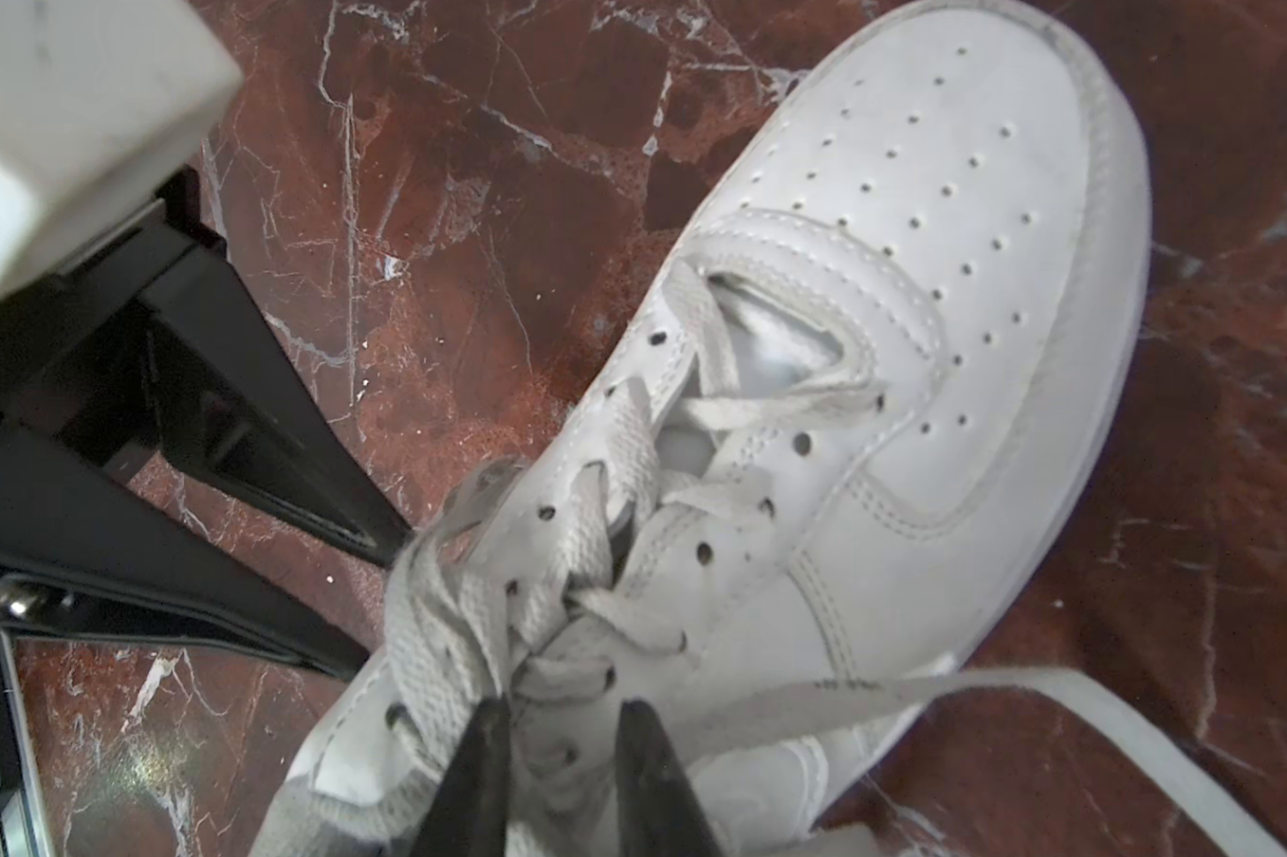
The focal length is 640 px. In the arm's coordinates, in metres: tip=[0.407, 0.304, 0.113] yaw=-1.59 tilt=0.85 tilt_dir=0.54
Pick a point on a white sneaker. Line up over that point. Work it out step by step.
White sneaker: at (791, 506)
Spot straight below the gripper: (570, 718)
Offset right in the image ≈ 0.030 m
Offset up in the image ≈ 0.030 m
Image right, in the arm's axes = (cos(yaw), sin(yaw)) = (cos(-1.59), sin(-1.59)) = (-0.019, -1.000)
Image up, in the arm's axes = (-sin(yaw), cos(yaw)) = (1.000, -0.019)
Move = offset right × image right + offset up × image up = 0.030 × (-0.019, -1.000) + 0.030 × (1.000, -0.019) = (0.029, -0.031) m
Target = tip + move = (0.407, 0.304) + (0.029, -0.031) = (0.436, 0.273) m
Distance to move = √(0.029² + (-0.031)²) = 0.042 m
Lined up before moving (within 0.02 m)? 0.042 ≥ 0.02, so no
